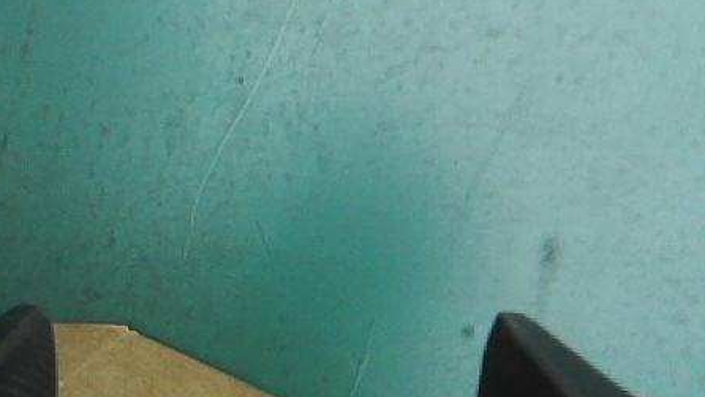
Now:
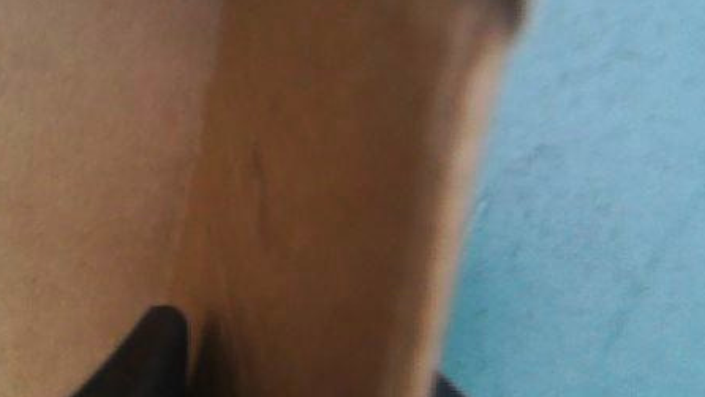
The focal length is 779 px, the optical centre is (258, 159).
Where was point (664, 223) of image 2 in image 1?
[473, 164]
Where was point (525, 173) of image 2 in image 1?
[371, 143]
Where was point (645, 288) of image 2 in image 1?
[467, 212]
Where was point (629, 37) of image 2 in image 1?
[430, 34]
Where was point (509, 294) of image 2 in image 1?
[373, 232]
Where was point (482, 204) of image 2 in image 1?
[345, 170]
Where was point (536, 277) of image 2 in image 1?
[390, 216]
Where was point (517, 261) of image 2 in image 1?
[375, 207]
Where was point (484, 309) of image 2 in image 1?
[356, 245]
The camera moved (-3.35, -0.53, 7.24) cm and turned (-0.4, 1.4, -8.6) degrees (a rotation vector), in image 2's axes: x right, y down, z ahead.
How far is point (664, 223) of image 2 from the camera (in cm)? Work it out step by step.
Same point in image 1: (473, 164)
Lens distortion: small
Corrected for the turn = (473, 164) rotated by (0.4, -1.4, 8.6) degrees = (450, 189)
Disparity in x = 450 - 664 = -214 px
Pixels from centre = 450 - 258 = 192 px
Depth = (focal length * move right - pixels from centre * move ahead) / disparity = (779 * (-3.35) - 192 * 7.24) / (-214) = (-2609.65 - 1390.08) / (-214) = -3999.73 / (-214) = 18.7 cm
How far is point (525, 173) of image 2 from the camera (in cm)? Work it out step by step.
Same point in image 1: (371, 143)
Lens distortion: small
Corrected for the turn = (371, 143) rotated by (0.4, -1.4, 8.6) degrees = (353, 153)
Disparity in x = 353 - 525 = -172 px
Pixels from centre = 353 - 258 = 95 px
Depth = (focal length * move right - pixels from centre * move ahead) / disparity = (779 * (-3.35) - 95 * 7.24) / (-172) = (-2609.65 - 687.8) / (-172) = -3297.45 / (-172) = 19.2 cm
